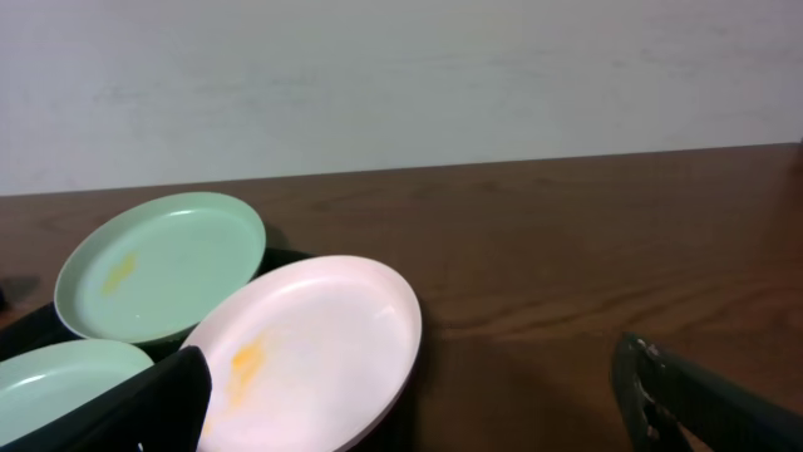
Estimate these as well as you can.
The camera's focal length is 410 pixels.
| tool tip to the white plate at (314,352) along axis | 16.5 cm |
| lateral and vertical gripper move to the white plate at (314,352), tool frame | 6.4 cm to the left and 14.2 cm down |
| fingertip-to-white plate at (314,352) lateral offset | 6.4 cm to the left |
